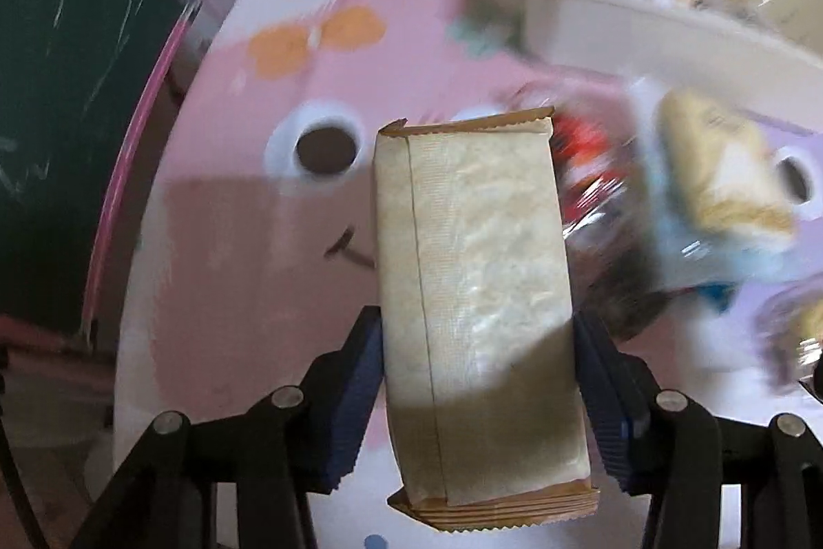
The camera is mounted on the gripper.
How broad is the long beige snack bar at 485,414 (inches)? 2.0 inches
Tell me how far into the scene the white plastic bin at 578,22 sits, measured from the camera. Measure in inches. 9.4 inches
